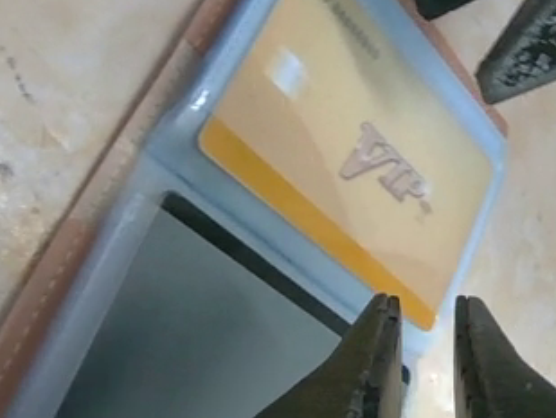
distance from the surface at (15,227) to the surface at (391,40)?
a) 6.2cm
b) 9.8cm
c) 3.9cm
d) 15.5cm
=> b)
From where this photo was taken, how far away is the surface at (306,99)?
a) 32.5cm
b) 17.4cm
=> b)
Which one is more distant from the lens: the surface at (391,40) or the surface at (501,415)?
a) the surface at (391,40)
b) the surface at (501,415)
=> a)
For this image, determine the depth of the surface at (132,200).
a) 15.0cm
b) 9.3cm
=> a)
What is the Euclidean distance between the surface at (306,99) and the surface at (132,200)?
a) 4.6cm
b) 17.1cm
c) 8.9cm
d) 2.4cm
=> a)
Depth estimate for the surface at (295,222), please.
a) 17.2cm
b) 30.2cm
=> a)
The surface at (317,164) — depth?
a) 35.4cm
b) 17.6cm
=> b)
